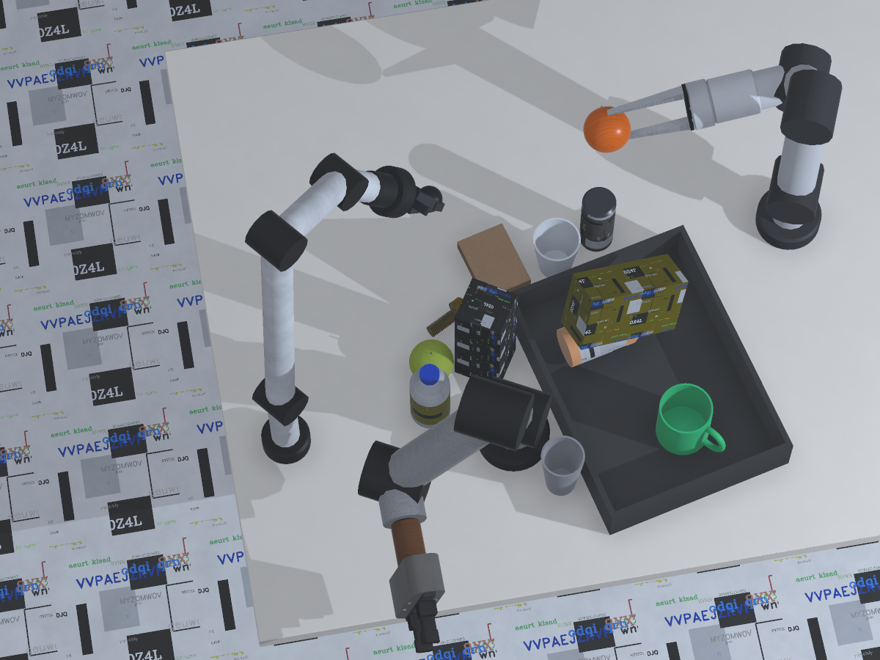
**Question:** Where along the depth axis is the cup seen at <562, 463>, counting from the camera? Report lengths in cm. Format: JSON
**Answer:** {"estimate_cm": 473}

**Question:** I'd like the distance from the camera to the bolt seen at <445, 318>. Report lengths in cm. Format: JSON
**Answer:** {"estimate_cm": 482}

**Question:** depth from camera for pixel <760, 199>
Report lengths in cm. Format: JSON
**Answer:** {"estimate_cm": 489}

